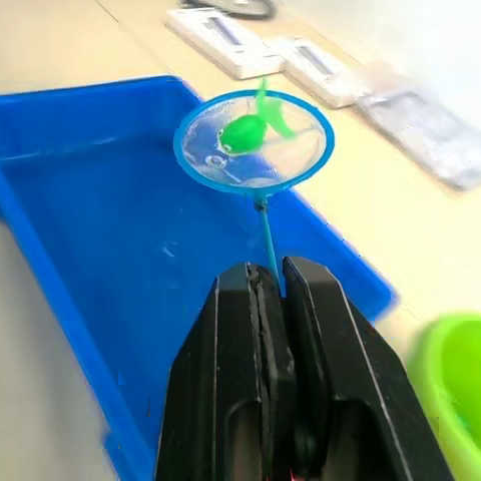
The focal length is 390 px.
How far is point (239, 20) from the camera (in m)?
0.678
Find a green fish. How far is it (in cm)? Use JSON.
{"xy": [243, 134], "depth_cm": 18.0}
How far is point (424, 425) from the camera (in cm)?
5.5
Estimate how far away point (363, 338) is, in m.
0.064
